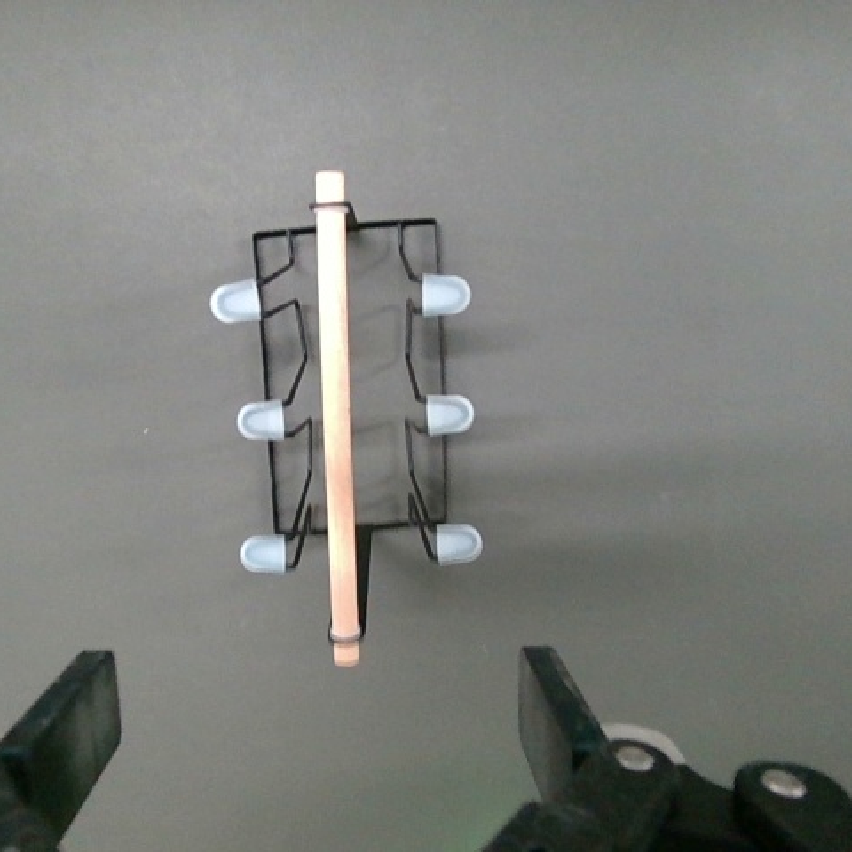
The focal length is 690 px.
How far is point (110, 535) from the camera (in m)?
0.538
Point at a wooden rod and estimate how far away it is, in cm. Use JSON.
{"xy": [329, 181], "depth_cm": 32.0}
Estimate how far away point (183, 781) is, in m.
0.581
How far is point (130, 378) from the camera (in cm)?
51.3
